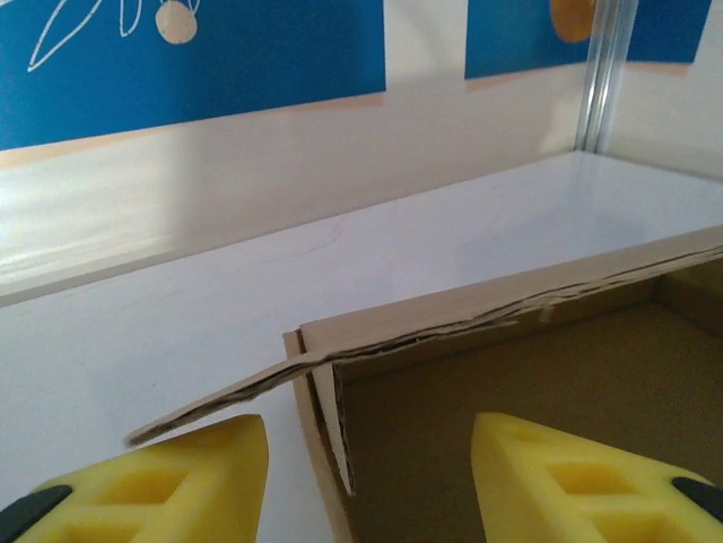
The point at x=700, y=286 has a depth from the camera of 309 mm.
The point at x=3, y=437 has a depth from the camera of 268 mm.
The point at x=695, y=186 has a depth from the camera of 554 mm.
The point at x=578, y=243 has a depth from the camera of 439 mm.
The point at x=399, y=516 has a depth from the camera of 207 mm.
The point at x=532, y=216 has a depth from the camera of 501 mm.
